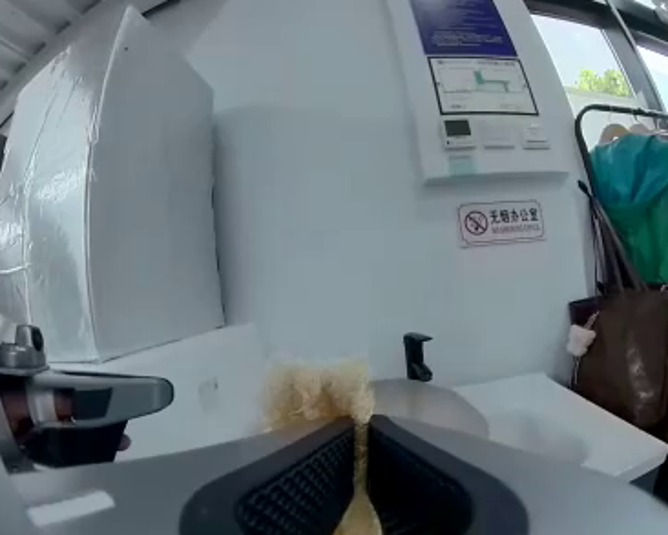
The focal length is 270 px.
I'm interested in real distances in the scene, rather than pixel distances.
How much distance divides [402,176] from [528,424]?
0.647 meters

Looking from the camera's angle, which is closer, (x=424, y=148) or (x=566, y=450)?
(x=566, y=450)

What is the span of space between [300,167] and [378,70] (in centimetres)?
38.5

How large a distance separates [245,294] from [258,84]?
643 millimetres

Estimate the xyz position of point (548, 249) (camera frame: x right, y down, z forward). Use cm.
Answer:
(57.8, -5.7, 61.8)

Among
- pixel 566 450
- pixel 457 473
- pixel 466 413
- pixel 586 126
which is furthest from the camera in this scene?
pixel 586 126

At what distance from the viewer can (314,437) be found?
86mm

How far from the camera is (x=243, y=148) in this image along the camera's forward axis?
765 millimetres

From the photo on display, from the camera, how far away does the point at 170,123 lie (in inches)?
21.39

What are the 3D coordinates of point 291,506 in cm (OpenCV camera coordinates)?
(-1.4, 6.8, 6.4)

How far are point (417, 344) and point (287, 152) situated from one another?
60.6cm

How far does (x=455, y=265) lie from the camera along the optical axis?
26.10 inches

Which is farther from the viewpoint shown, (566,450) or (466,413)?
(466,413)

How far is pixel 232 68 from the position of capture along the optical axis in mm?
802

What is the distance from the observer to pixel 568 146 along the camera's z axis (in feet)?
1.921

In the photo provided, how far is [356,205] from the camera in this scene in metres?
0.713

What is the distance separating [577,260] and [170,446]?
1.009m

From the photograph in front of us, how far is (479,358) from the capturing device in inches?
24.79

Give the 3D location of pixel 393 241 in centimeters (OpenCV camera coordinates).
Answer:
(15.1, -6.7, 69.3)

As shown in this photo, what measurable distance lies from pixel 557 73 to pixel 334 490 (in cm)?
111.4

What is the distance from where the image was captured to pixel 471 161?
632mm

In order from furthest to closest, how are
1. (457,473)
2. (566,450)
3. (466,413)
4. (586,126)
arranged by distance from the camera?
(586,126), (466,413), (566,450), (457,473)
